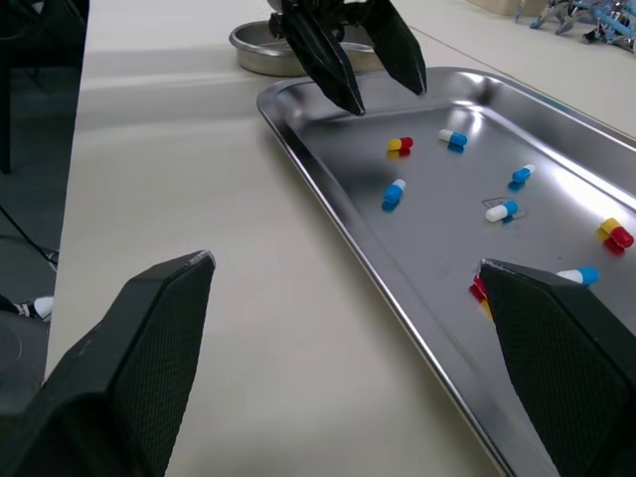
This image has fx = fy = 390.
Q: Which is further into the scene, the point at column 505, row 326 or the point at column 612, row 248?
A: The point at column 612, row 248
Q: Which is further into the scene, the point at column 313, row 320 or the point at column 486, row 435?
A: The point at column 313, row 320
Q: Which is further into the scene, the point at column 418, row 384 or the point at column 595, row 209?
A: The point at column 595, row 209
